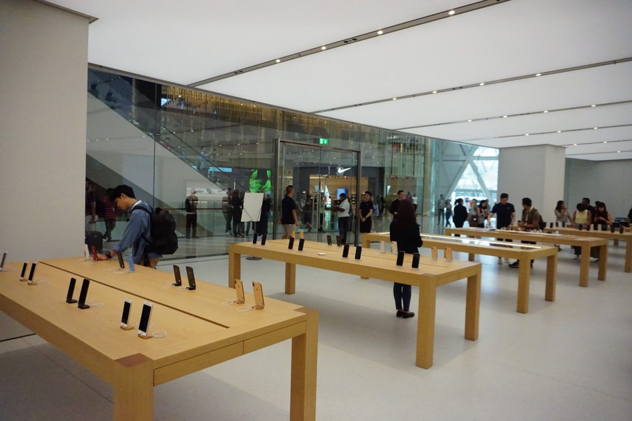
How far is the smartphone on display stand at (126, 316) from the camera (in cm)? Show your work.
Edges: (128, 299), (124, 329)
Physical size across the view ≈ 14.5 cm
Apparent size = sqrt((128 - 124)^2 + (329 - 299)^2) = 30 px
Focal length ≈ 430 px
Depth = focal length * physical size / apparent size = 430 * 14.5 / 30 = 207.8 cm
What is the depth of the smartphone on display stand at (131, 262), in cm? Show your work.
Edges: (129, 253), (132, 272)
Physical size across the view ≈ 15.7 cm
Apparent size = sqrt((132 - 129)^2 + (272 - 253)^2) = 19 px
Depth = focal length * physical size / apparent size = 430 * 15.7 / 19 = 355.3 cm
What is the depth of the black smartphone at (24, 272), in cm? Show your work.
Edges: (25, 262), (22, 281)
Physical size across the view ≈ 14.0 cm
Apparent size = sqrt((25 - 22)^2 + (281 - 262)^2) = 19 px
Depth = focal length * physical size / apparent size = 430 * 14.0 / 19 = 316.8 cm
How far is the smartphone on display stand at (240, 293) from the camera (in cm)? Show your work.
Edges: (239, 279), (240, 304)
Physical size across the view ≈ 15.2 cm
Apparent size = sqrt((240 - 239)^2 + (304 - 279)^2) = 25 px
Depth = focal length * physical size / apparent size = 430 * 15.2 / 25 = 261.4 cm
